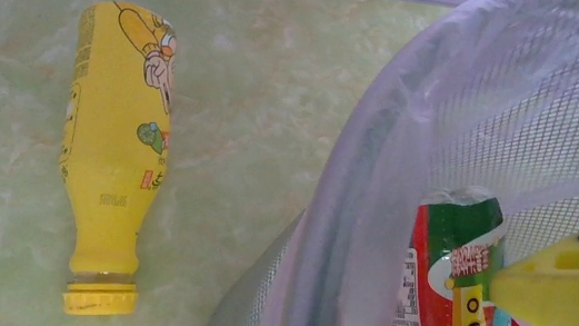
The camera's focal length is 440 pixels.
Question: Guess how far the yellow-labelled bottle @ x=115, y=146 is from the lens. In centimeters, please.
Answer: about 27.7 cm

